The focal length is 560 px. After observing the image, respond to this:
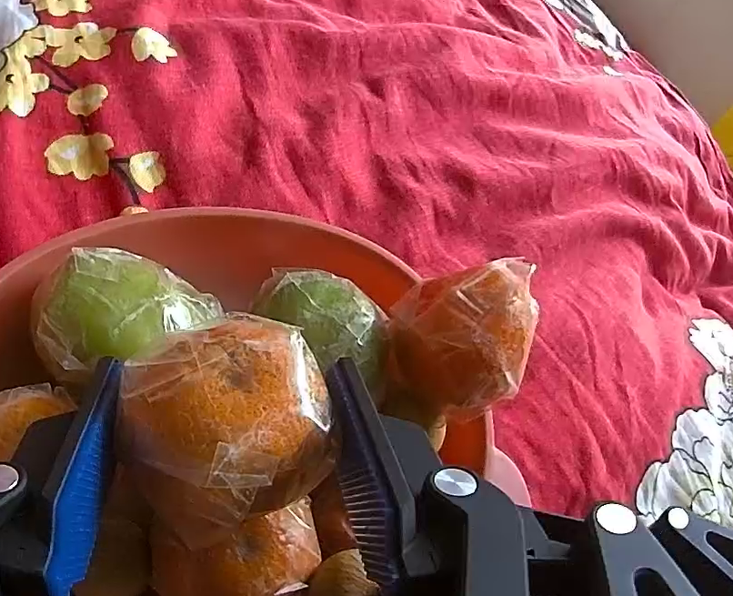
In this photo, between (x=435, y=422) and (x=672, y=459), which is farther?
(x=672, y=459)

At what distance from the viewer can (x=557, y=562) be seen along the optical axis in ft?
0.247

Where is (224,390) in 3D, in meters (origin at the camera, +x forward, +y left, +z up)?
(0.095, 0.024, -0.017)

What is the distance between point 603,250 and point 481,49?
127mm

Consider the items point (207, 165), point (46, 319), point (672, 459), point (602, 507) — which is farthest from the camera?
point (672, 459)

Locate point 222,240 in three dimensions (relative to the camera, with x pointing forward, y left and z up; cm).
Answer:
(16.1, 4.2, 1.7)

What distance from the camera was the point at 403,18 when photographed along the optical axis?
298 millimetres

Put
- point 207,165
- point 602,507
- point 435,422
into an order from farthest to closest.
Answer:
point 207,165 > point 435,422 > point 602,507

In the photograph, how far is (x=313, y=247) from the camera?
6.82 inches

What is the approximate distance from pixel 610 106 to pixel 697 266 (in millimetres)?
117

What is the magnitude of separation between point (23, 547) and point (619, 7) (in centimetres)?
179.7

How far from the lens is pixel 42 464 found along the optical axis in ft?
0.249

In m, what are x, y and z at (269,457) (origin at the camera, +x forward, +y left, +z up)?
(0.094, 0.016, -0.028)

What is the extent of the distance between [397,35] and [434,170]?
79 millimetres

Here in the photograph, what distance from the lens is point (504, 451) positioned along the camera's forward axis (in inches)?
6.95

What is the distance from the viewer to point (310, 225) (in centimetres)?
17.3

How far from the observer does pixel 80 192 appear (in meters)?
0.159

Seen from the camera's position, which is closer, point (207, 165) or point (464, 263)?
point (207, 165)

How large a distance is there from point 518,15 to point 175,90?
0.977 feet

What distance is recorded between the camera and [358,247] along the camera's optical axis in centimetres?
17.6

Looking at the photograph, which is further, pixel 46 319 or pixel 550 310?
pixel 550 310

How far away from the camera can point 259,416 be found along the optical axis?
0.312 feet

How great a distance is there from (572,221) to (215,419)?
0.668 feet
